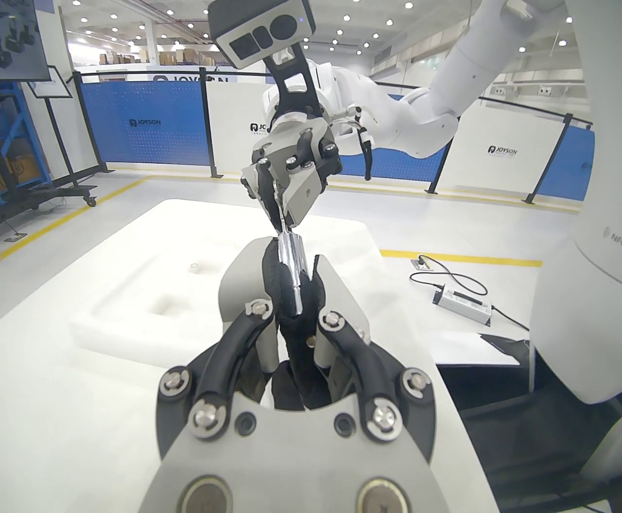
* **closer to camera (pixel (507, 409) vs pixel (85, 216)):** pixel (507, 409)
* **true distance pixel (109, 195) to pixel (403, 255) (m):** 2.89
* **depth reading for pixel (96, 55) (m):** 2.86
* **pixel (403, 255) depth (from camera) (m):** 1.72
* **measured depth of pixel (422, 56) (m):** 4.38
